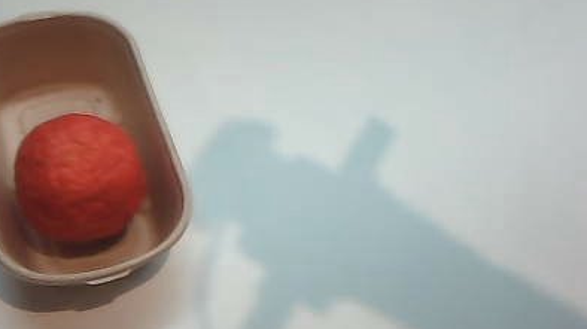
the orange est. width (centimetres)	7.2
proximity winner the beige paper lunchbox vs the orange	orange
